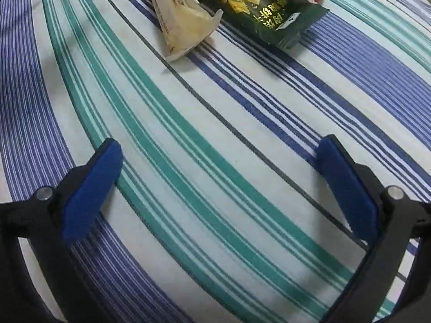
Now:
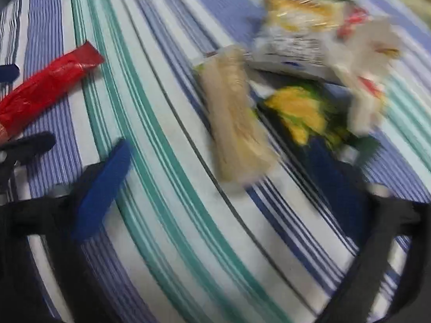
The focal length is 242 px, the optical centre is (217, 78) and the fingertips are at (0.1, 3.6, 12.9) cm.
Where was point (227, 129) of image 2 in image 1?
[167, 7]
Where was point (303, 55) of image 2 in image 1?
out of view
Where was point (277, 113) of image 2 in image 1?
out of view
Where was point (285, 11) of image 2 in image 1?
out of view
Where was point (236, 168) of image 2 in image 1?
[177, 35]
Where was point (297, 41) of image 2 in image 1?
out of view
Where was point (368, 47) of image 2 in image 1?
out of view
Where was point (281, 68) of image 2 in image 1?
out of view
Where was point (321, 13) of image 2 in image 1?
out of view
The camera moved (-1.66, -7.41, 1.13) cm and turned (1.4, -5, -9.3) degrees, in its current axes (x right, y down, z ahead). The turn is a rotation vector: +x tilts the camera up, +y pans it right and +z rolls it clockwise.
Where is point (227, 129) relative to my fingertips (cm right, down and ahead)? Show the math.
In image 1: (167, 7)
Lens distortion: small
With the camera's turn undone = (167, 7) rotated by (-1.4, 5, 9.3) degrees = (200, 9)
Shift in y = 9 - 129 = -120 px
Pixels from centre = 9 - 78 = -69 px
Depth = (focal length × move down - pixels from centre × move ahead) / shift = (242 × (-7.41) - (-69) × 1.13) / (-120) = (-1793.22 - (-77.97)) / (-120) = -1715.25 / (-120) = 14.3 cm
Right of the camera = (x - centre x) × depth / focal length = (227 - 217) × 14.3 / 242 = 0.6 cm
Down from the camera = (y - centre y) × depth / focal length = (129 - 78) × 14.3 / 242 = 3.0 cm
From the fingertips = (right, down, depth) - fingertips = (0.6, 3.0, 14.3) - (0.1, 3.6, 12.9) = (0.5, -0.6, 1.4) cm
Between the fingers? maybe
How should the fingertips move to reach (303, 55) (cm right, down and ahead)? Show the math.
In image 1: out of view, so can't triangulate
Depth ≈ 16.2 cm
Right of the camera ≈ 6.0 cm
Down from the camera ≈ -1.6 cm
From the fingertips = (right, down, depth) - fingertips = (6.0, -1.6, 16.2) - (0.1, 3.6, 12.9) = (5.9, -5.2, 3.3) cm
Between the fingers? no
